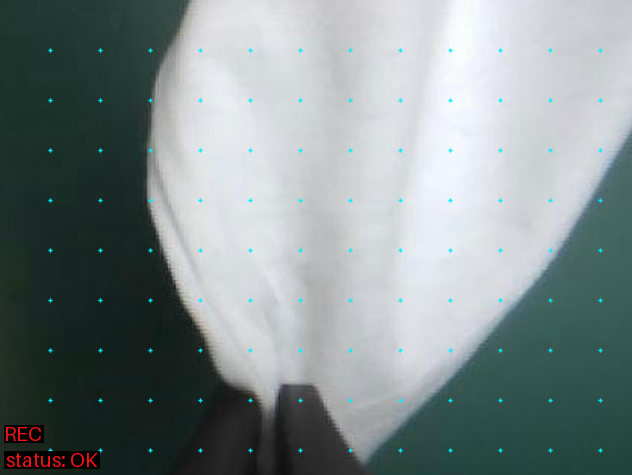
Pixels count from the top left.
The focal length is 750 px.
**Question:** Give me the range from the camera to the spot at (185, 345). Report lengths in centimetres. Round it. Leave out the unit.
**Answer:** 18

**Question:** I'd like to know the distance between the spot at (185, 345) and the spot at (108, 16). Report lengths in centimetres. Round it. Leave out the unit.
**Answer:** 8

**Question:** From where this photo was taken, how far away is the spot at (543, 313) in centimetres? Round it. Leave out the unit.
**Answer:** 19

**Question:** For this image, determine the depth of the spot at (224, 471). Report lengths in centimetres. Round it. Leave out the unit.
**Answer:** 9

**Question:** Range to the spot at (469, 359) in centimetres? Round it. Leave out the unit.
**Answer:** 19

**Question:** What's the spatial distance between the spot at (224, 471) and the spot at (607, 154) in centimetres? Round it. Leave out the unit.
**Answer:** 14

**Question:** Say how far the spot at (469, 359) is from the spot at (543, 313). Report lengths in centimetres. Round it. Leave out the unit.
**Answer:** 2

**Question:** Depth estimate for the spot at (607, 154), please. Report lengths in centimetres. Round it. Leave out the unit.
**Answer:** 19

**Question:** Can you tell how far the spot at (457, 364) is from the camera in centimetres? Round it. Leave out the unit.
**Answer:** 19

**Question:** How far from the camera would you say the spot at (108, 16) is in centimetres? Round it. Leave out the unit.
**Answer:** 18

